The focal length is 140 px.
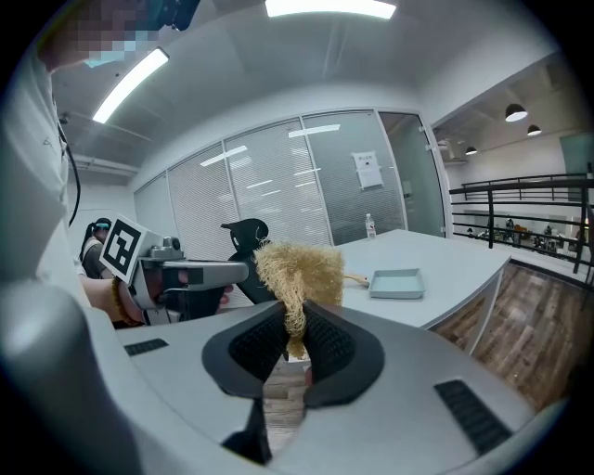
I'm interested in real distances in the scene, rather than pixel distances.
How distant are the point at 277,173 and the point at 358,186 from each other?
951 millimetres

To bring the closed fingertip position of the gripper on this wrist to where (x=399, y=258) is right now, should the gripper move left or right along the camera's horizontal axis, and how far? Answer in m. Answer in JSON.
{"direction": "right", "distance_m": 0.529}

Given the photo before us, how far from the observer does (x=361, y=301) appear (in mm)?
436

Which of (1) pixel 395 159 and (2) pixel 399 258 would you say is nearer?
(2) pixel 399 258

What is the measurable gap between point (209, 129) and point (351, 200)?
2072 millimetres

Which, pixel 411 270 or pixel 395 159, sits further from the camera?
pixel 395 159

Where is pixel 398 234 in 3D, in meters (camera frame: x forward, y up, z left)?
(0.998, -0.009, -0.801)

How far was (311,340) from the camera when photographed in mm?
86

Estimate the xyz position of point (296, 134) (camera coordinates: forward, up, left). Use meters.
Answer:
(1.443, 1.145, 0.033)

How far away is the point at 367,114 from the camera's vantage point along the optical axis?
1.39m

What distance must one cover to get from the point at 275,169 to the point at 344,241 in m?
1.17

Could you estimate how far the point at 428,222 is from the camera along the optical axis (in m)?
1.71

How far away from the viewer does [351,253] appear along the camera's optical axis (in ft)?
3.03

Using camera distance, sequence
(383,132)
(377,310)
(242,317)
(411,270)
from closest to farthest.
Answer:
(242,317) → (377,310) → (411,270) → (383,132)

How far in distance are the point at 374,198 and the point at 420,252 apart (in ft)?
3.68

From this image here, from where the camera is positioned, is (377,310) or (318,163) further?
(318,163)

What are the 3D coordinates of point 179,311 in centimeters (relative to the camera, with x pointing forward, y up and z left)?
(10.9, -8.1, 12.5)

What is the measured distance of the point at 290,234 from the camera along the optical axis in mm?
1622

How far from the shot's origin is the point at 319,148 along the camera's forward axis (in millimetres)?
1478

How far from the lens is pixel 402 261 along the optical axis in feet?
1.97

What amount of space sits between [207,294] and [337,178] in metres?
1.66

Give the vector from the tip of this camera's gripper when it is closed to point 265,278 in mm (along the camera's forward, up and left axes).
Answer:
(2, 16, 20)

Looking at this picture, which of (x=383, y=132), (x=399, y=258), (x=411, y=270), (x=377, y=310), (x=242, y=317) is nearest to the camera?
(x=242, y=317)

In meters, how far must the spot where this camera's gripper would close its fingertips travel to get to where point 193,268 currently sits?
0.10

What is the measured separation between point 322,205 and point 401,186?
109.0 cm

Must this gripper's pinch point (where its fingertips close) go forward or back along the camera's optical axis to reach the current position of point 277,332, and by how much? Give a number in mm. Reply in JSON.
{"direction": "back", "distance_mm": 22}

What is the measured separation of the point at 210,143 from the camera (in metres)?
1.44
